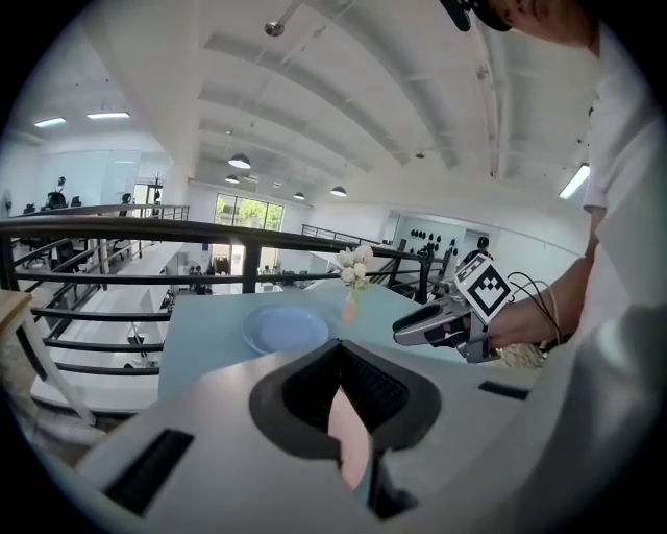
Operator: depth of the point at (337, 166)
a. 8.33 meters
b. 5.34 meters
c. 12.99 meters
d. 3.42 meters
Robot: b. 5.34 meters
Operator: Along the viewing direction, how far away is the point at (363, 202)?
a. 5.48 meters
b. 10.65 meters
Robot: a. 5.48 meters
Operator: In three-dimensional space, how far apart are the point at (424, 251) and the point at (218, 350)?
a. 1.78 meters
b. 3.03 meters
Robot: a. 1.78 meters
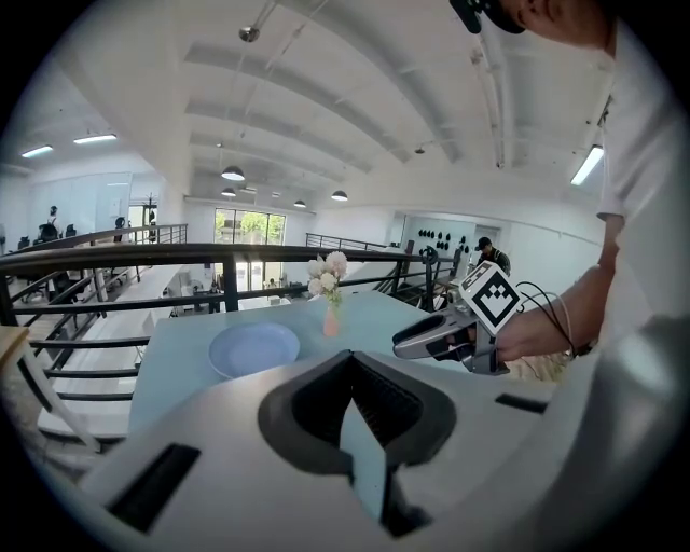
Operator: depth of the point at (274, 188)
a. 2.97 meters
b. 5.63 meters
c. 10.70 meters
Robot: b. 5.63 meters
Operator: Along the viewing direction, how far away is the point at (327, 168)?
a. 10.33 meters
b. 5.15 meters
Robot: b. 5.15 meters
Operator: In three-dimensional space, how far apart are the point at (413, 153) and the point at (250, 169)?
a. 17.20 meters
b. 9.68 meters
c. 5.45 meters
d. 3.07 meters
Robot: c. 5.45 meters
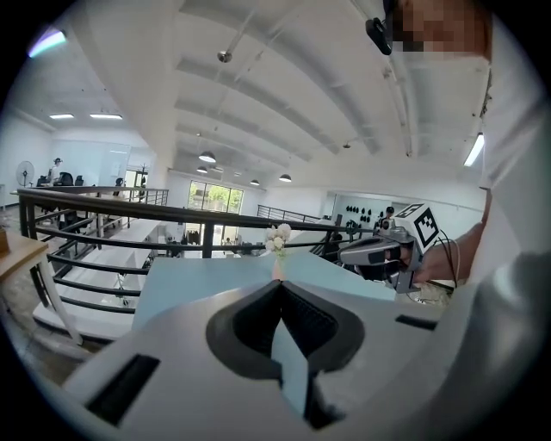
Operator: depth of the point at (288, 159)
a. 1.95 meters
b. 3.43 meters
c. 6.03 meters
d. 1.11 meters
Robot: c. 6.03 meters
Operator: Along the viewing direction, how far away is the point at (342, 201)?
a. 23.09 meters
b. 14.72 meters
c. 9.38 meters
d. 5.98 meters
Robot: d. 5.98 meters
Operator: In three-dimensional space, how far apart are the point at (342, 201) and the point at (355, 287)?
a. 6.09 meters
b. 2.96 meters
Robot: a. 6.09 meters
